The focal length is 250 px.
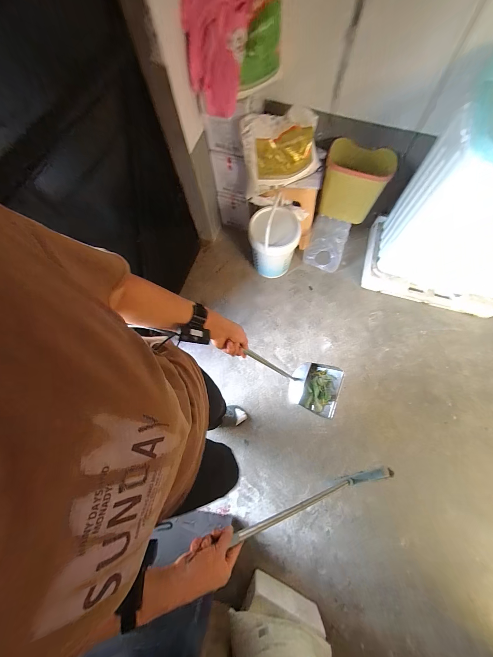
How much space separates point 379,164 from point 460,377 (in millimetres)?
1364

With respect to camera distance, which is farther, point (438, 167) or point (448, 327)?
point (448, 327)

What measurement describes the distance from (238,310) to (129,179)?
903 mm

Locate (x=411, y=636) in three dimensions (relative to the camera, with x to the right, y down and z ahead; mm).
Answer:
(782, 1452, 1053)

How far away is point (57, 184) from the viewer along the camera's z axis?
117.8cm

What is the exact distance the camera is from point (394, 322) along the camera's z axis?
1.607m

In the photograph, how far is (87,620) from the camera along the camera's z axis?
0.729 ft

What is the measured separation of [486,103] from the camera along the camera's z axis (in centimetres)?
100.5

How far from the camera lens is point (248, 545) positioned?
1.250 metres

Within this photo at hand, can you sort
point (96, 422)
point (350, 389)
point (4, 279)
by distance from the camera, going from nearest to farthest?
point (4, 279) < point (96, 422) < point (350, 389)

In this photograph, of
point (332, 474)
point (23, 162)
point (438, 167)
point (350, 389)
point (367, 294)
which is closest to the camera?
point (23, 162)

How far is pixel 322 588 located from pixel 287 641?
0.405m

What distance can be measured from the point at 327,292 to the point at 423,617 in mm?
1776

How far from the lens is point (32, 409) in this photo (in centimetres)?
19.1

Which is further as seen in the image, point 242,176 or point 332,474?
point 242,176

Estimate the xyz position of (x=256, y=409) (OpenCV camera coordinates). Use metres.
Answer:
(0.077, 0.497, 1.469)

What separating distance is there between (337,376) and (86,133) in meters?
1.430

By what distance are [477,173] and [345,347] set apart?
39.80 inches

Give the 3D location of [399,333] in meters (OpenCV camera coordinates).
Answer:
(1.033, 0.039, 1.578)

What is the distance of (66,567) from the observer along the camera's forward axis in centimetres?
20.3

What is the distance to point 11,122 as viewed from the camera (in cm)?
67.3

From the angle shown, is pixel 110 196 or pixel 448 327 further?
pixel 448 327

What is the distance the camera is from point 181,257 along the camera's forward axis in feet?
6.106
